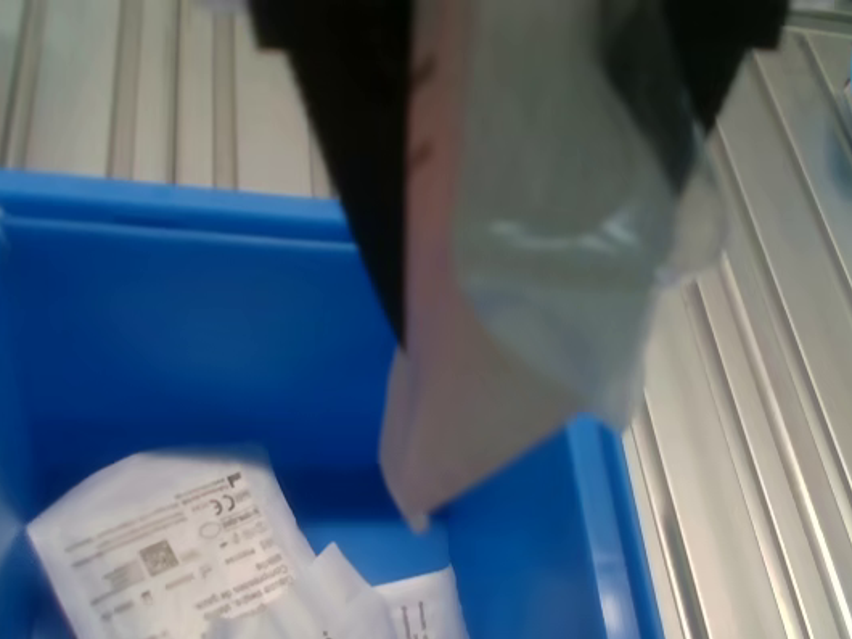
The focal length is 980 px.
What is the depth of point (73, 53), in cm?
41.9
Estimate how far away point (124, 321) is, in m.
0.254
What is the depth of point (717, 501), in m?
0.379
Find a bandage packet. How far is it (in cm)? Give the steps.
Position in the image: (179, 540)
Opposite edges: (75, 635), (306, 540)
Size in the image = √((306 - 75)² + (635 - 540)²) = 250 px
Real size ≈ 6.7 cm
Distance = focal length × real size / size in the image = 980 × 6.7 / 250 = 26.3 cm
